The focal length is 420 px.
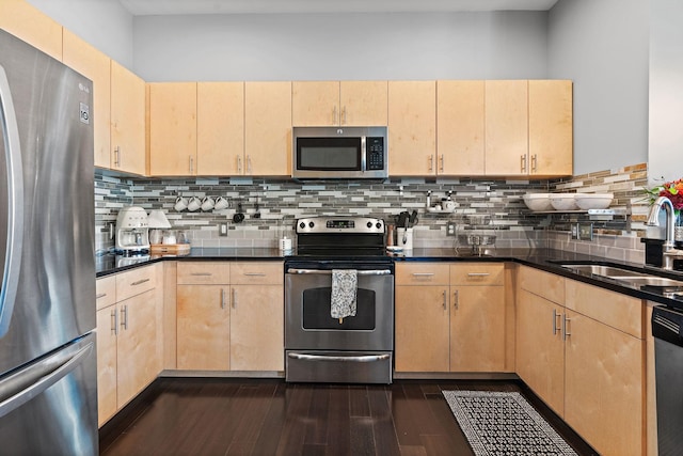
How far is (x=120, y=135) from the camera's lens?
2.76 m

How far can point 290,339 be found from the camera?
2838 mm

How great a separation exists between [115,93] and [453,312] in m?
2.62

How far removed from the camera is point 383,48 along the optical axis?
3404 mm

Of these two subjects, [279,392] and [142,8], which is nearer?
[279,392]

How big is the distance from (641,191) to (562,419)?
129 cm

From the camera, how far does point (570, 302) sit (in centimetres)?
209

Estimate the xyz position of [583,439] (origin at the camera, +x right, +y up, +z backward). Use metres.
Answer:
(1.16, -1.01, -2.02)

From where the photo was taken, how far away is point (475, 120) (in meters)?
3.09

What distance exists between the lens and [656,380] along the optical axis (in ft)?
4.80

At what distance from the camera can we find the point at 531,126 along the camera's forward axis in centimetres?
307

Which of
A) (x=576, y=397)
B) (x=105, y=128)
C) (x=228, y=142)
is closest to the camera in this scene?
(x=576, y=397)

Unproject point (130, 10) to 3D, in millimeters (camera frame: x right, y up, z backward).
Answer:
(-1668, 1723, -3342)

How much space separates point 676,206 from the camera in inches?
80.8

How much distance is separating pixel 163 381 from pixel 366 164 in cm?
205

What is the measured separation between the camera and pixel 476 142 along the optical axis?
10.1ft

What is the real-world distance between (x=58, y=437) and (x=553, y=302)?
2.24 metres

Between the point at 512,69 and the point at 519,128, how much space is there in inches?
24.9

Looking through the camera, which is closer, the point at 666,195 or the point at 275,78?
the point at 666,195

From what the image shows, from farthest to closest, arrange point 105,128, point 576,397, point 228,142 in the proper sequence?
point 228,142, point 105,128, point 576,397

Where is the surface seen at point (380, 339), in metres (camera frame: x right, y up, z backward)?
(0.26, -0.74, -2.83)

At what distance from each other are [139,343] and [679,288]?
271 centimetres

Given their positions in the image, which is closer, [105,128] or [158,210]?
[105,128]
